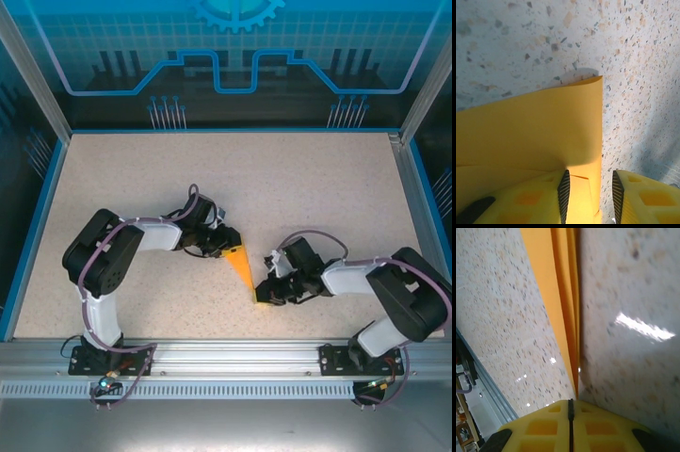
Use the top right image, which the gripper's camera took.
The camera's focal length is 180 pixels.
Q: How much should the hand move in the plane at right angles to the fingers to point right at the paper located at (532, 130)? Give it in mm. A rough figure will do.
A: 22 mm to the left, 35 mm up
Q: Work out how far the paper located at (532, 130) is from the camera's viewpoint. Give it in mm. A rough figure will do.
A: 69 mm
